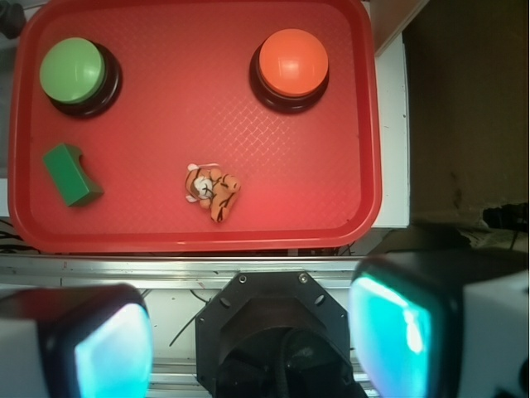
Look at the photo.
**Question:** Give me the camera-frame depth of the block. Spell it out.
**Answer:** Twenty-six centimetres.

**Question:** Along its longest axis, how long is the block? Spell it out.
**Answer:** Six centimetres.

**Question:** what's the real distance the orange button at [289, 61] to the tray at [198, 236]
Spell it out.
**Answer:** Twenty centimetres.

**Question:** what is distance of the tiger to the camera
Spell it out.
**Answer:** Twenty-seven centimetres.

